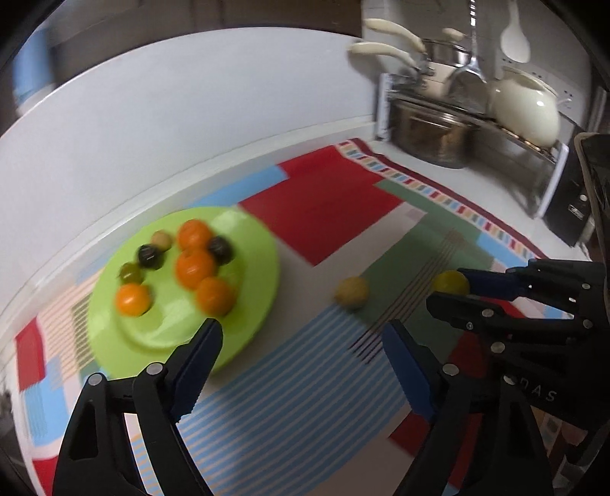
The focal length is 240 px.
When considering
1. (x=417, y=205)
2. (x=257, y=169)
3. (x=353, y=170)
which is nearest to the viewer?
(x=417, y=205)

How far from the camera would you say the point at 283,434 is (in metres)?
0.123

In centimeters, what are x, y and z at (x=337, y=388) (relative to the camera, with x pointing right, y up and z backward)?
(2.4, -9.1, -14.4)

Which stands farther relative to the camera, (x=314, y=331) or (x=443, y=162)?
(x=443, y=162)

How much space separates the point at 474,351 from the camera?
14.7cm

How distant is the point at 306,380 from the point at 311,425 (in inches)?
1.34

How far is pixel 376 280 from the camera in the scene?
20.8 centimetres

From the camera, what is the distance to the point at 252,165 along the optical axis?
319 millimetres

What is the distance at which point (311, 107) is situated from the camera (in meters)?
0.339

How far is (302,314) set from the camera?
7.38 inches

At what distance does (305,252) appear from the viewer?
0.775 feet

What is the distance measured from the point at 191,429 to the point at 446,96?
577mm

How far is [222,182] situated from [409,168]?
31.9cm

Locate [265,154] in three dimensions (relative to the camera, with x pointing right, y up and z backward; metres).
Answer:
(-0.054, 0.156, -0.324)

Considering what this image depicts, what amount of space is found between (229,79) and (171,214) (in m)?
0.195

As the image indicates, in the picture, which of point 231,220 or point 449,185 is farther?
point 449,185

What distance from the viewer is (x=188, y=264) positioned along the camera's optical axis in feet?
0.599
